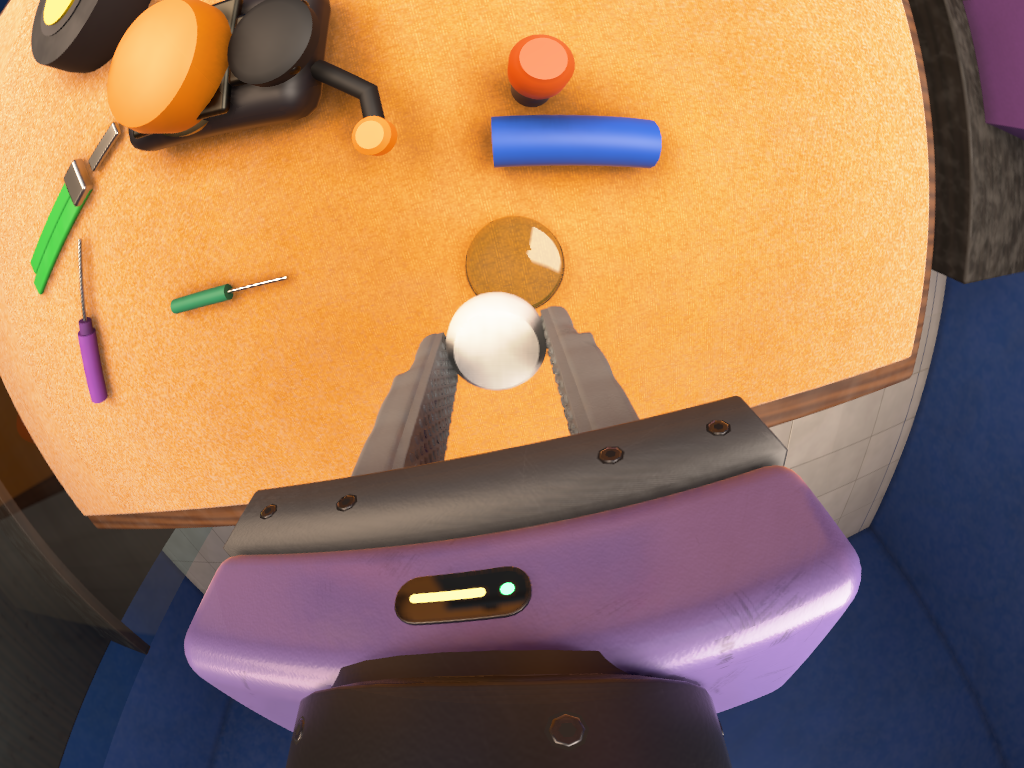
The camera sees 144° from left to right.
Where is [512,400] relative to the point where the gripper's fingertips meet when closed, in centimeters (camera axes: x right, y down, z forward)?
(0.7, 3.4, 20.7)

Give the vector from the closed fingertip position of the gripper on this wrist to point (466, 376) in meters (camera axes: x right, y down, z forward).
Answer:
(-0.013, 0.015, -0.009)

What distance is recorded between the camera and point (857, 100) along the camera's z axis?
0.238 metres

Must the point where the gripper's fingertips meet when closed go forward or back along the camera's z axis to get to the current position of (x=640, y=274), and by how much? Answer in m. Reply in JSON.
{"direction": "forward", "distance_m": 0.151}

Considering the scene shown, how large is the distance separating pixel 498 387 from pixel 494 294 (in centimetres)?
4.0

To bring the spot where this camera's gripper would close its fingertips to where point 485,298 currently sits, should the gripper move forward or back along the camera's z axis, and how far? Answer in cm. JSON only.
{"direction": "back", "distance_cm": 1.9}

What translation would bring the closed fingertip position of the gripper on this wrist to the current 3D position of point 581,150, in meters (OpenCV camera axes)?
(0.055, -0.146, 0.067)

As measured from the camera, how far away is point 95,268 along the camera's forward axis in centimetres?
28.8

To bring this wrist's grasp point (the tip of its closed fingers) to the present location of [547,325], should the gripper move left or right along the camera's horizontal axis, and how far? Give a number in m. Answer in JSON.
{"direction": "right", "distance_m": 0.020}

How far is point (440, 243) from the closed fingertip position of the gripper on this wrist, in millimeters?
173

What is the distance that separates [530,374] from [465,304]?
4.1 centimetres

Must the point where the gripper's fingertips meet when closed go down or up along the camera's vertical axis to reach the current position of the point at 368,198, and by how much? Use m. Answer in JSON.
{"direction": "up", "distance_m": 0.133}

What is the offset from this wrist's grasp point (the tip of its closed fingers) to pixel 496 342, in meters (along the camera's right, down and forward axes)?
(0.000, 0.001, -0.018)

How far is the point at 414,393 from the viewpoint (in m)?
0.131

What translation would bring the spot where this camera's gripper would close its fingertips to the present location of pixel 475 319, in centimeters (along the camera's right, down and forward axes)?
(-0.8, -0.8, -2.1)

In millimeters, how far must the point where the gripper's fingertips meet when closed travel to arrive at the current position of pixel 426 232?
178

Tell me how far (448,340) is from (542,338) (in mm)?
40

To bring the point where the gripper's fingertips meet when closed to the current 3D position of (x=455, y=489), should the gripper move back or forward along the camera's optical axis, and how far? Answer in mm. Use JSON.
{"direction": "back", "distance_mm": 115}

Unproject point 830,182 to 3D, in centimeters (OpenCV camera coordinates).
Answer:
(32.0, -20.2, 28.6)

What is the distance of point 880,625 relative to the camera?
1.299 m
